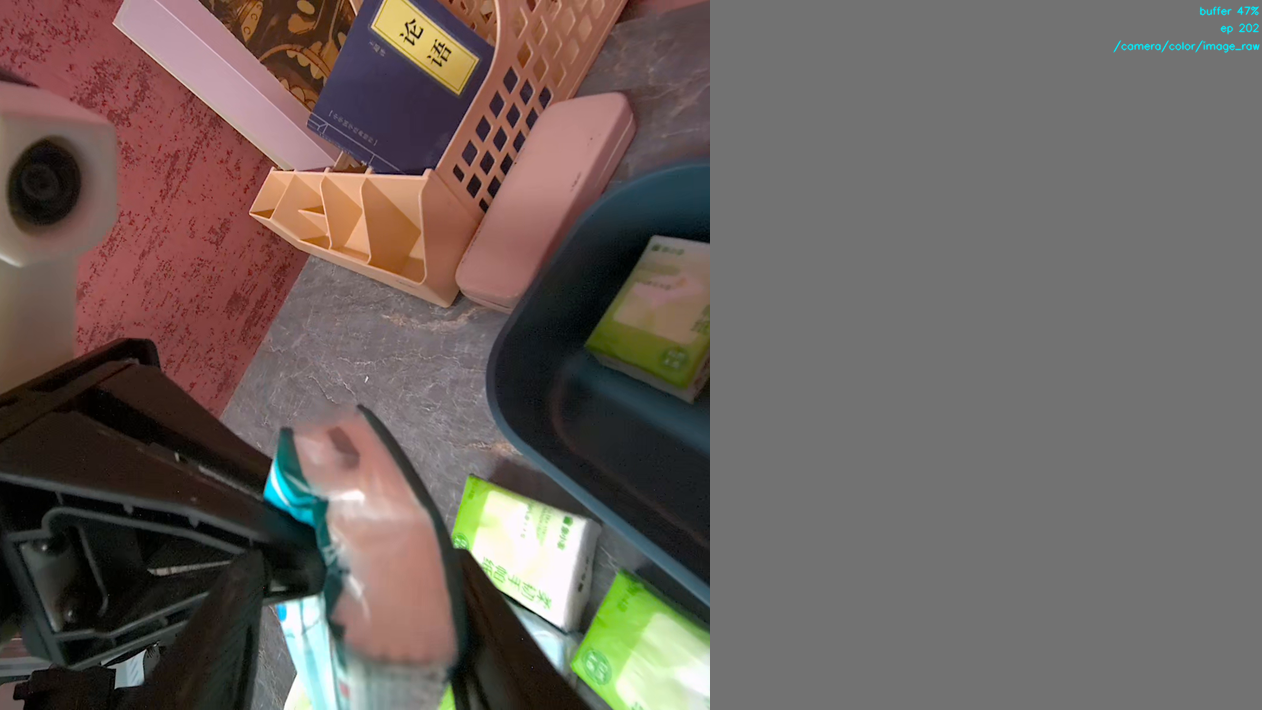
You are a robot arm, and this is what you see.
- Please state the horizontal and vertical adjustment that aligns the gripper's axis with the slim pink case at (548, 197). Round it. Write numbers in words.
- Six inches right and two inches up
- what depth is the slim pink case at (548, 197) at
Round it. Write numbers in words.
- Twelve inches
